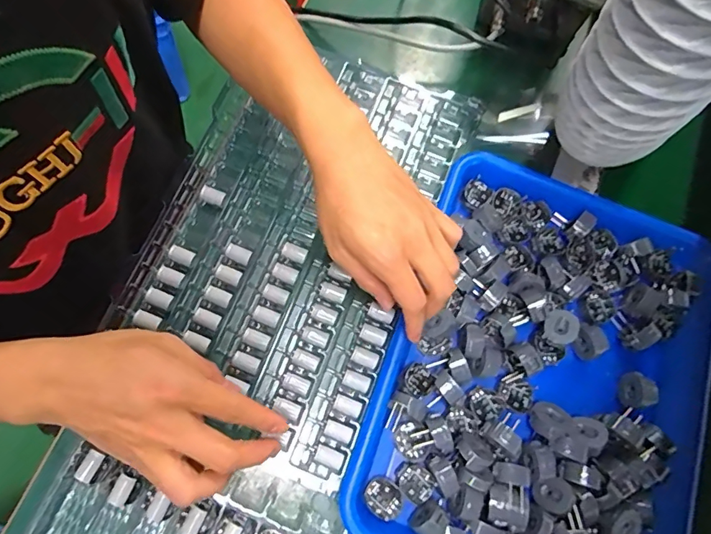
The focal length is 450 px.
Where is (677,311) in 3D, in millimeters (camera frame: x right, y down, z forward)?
(269, 37, 411)

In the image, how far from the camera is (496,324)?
37.7 cm

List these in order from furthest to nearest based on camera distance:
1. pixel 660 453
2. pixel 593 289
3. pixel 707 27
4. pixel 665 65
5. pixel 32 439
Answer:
pixel 32 439 > pixel 593 289 > pixel 660 453 > pixel 665 65 > pixel 707 27

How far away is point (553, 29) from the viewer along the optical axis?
1.517 feet

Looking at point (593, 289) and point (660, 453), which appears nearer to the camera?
point (660, 453)

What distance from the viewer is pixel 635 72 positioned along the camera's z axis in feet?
0.915

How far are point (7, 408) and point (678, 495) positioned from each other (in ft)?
1.538

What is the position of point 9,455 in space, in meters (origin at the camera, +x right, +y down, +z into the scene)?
(-0.784, 0.426, 0.956)

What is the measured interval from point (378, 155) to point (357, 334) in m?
0.144

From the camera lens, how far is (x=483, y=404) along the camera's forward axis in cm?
36.9

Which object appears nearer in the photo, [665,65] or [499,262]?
[665,65]

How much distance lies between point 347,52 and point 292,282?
241 millimetres

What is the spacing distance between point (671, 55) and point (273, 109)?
0.238 meters

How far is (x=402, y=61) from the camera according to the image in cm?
47.6

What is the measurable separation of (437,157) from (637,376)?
247 mm

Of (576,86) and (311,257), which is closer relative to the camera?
(576,86)

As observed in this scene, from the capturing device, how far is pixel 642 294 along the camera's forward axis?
413 millimetres

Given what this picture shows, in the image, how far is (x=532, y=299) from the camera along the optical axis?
1.227 feet

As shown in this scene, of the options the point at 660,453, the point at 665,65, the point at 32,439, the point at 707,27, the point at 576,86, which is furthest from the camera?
the point at 32,439

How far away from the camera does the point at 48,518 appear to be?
12.09 inches

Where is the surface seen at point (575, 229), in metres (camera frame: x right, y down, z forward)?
(0.192, -0.033, 0.421)

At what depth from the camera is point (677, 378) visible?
1.342 feet

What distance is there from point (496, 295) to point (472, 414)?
9.7 cm
